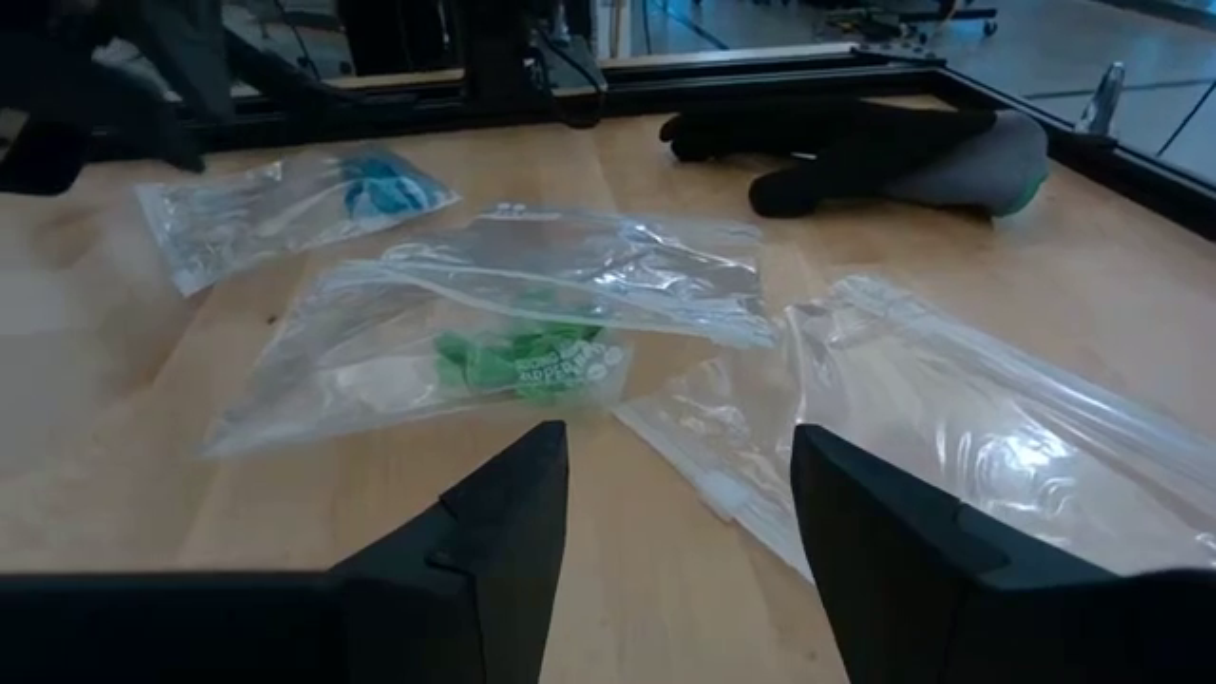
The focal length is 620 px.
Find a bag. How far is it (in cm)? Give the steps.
Position in the image: (323, 198)
Endpoints: (159, 242), (403, 159)
Span in the image = sqrt((403 - 159)^2 + (242 - 159)^2) = 258 px
Real span: about 15.2 cm
Distance = focal length * real span / span in the image = 620 * 15.2 / 258 = 36.5 cm
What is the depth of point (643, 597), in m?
0.17
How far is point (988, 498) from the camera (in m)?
0.20
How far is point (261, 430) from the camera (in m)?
0.23
